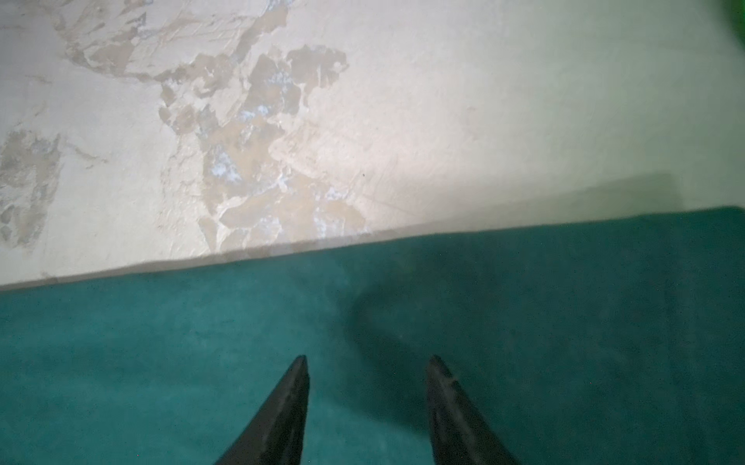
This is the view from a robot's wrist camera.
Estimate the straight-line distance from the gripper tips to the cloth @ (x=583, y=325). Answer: 3.3 inches
